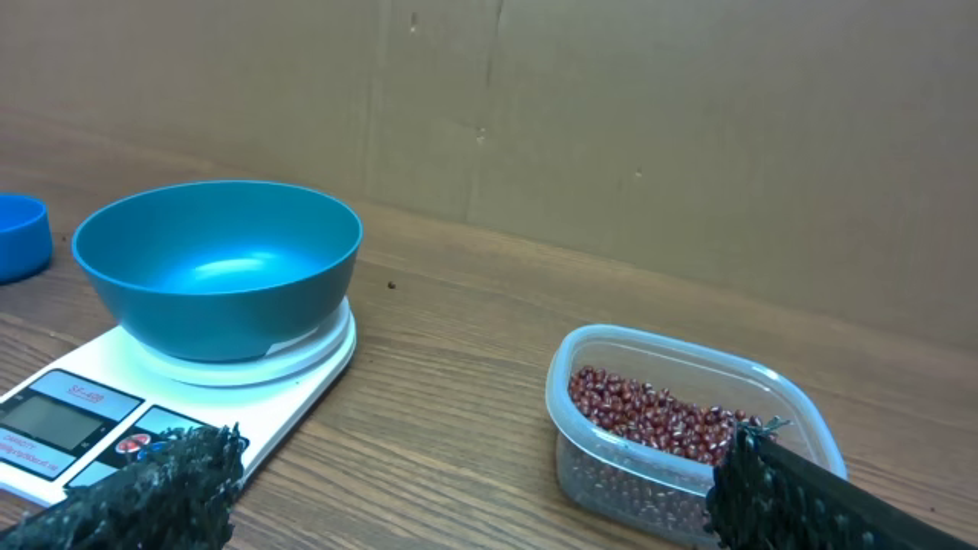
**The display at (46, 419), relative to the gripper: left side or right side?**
Left, judging by the image.

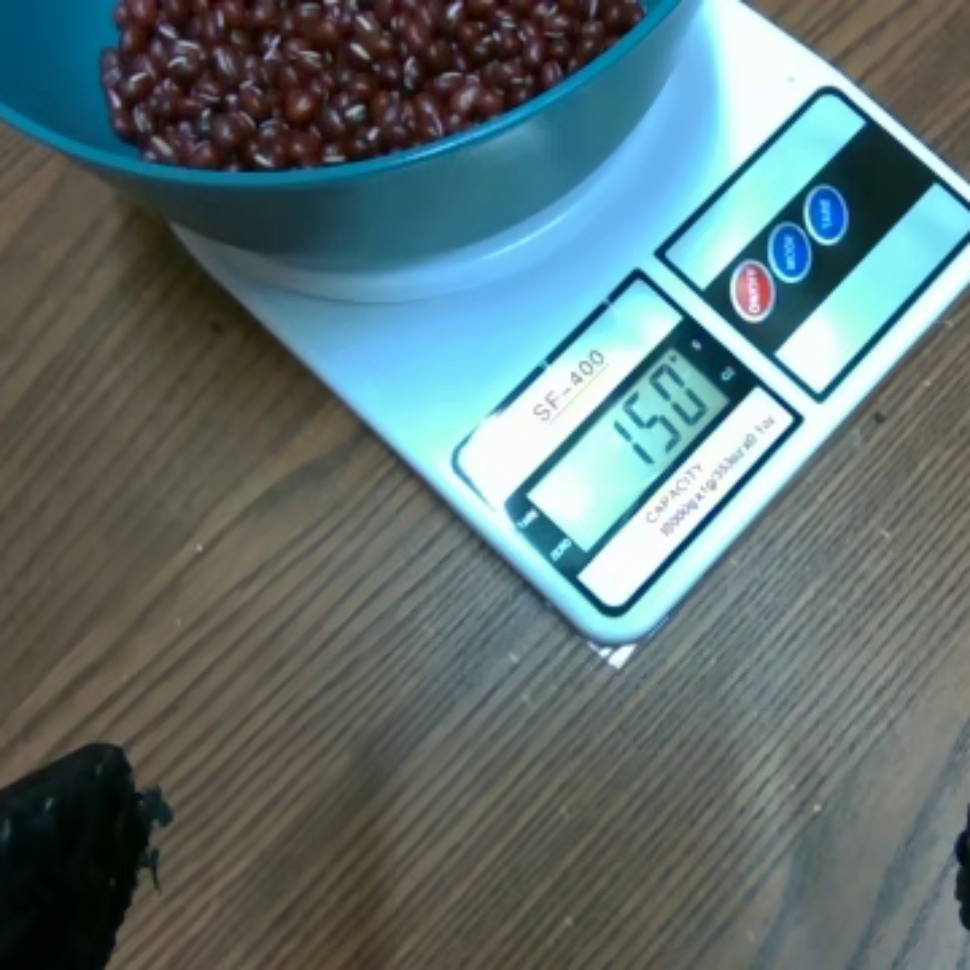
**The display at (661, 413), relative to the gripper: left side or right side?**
Right, judging by the image.

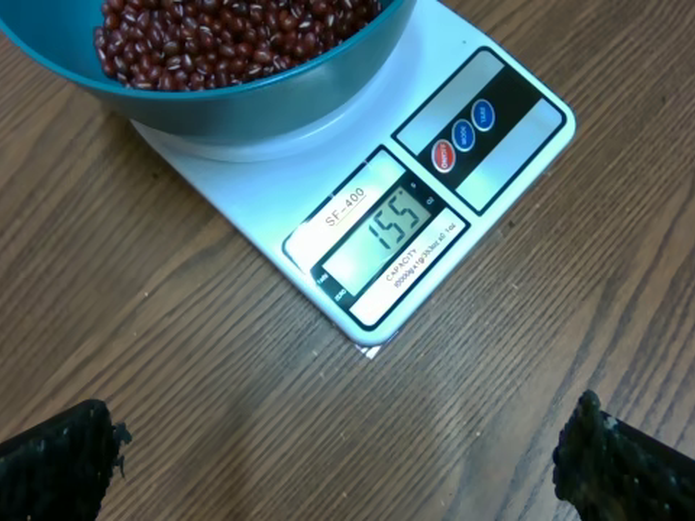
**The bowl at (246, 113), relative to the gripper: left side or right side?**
Left, judging by the image.

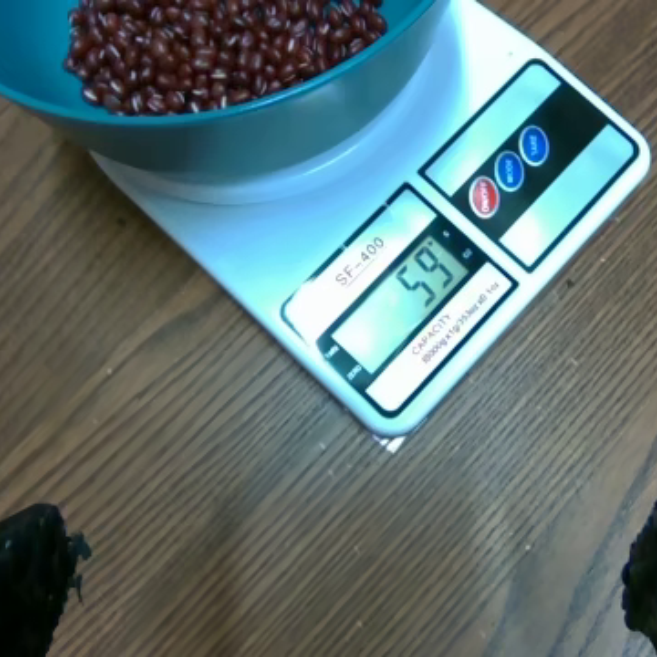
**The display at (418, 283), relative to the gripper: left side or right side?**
Right, judging by the image.

